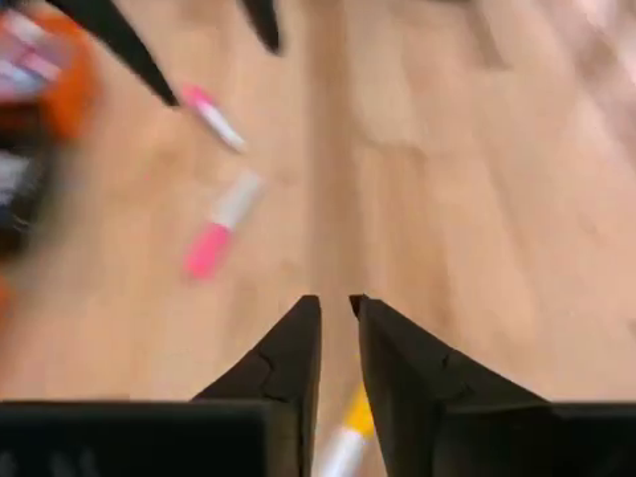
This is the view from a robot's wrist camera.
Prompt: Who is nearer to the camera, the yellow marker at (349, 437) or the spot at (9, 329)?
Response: the yellow marker at (349, 437)

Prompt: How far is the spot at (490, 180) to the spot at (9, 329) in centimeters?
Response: approximately 32.2 centimetres

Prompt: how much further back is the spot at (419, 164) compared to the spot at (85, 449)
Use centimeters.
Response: approximately 27.2 centimetres

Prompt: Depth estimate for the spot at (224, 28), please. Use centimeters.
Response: approximately 42.4 centimetres

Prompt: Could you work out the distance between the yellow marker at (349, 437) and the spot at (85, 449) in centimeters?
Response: approximately 19.4 centimetres

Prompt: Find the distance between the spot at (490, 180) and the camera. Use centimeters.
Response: approximately 29.7 centimetres

